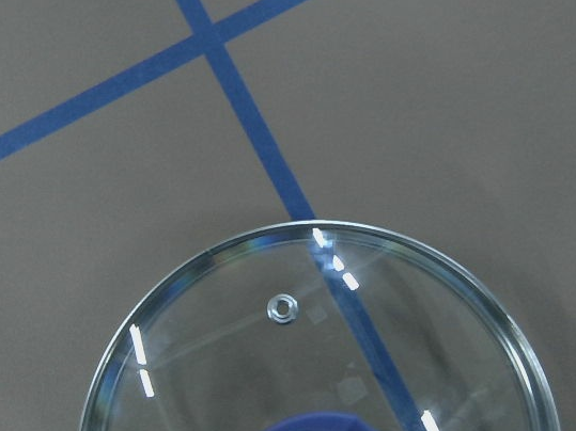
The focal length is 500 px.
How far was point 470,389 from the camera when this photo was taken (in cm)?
21.0

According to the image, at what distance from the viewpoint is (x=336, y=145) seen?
0.218 m

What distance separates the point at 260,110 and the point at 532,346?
0.158 metres

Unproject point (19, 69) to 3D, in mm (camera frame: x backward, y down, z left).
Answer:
(-220, -65, 119)

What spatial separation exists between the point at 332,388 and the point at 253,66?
0.476 ft

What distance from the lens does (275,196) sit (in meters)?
0.218

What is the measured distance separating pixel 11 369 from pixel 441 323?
18.9cm

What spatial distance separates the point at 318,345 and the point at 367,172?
0.256 feet

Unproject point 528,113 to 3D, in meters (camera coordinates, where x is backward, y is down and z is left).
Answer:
(-0.217, -0.045, -0.105)

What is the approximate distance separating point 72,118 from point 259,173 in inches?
3.40

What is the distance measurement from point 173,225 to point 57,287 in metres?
0.058

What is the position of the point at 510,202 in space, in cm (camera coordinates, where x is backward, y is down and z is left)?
(-21.7, -0.6, -9.7)

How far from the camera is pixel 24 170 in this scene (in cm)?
21.9

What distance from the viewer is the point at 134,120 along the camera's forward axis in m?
0.219

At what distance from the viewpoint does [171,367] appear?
213 mm

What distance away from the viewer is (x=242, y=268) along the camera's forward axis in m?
0.213

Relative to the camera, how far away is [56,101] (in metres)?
0.220

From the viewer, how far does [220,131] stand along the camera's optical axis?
0.717 feet
